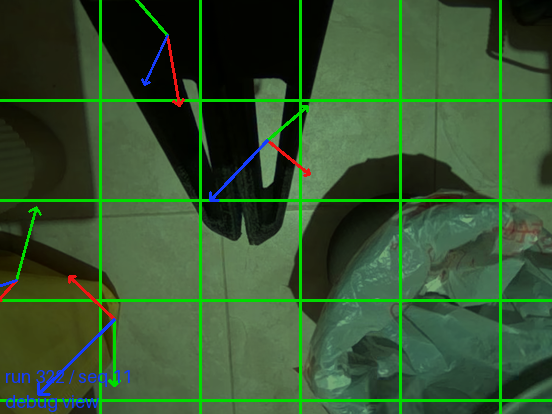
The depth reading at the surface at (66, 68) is 64.5 centimeters.
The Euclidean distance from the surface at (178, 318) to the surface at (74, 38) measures 42.0 centimeters.
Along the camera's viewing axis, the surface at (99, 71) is 64.6 centimeters out.
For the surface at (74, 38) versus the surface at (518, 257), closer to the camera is the surface at (518, 257).
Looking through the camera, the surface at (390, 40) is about 63.4 centimeters away.
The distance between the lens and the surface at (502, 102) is 64.6 centimeters.
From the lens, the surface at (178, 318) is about 70.1 centimeters away.
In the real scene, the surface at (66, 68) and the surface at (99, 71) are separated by 4.6 centimeters, point to point.
